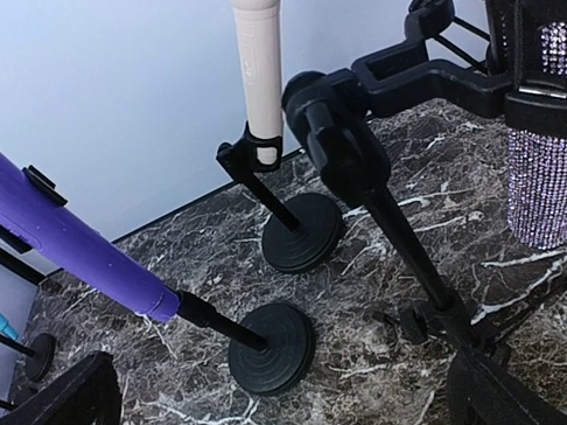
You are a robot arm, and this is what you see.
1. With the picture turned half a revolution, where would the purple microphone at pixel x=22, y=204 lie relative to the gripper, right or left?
right
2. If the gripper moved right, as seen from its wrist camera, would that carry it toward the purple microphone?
no
